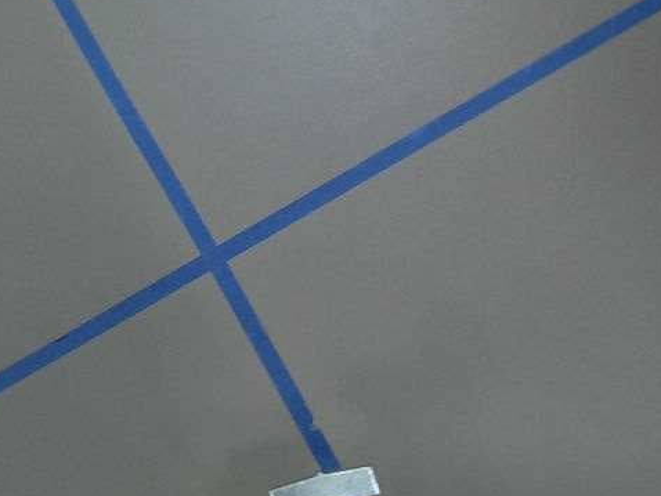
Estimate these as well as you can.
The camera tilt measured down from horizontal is 81 degrees.
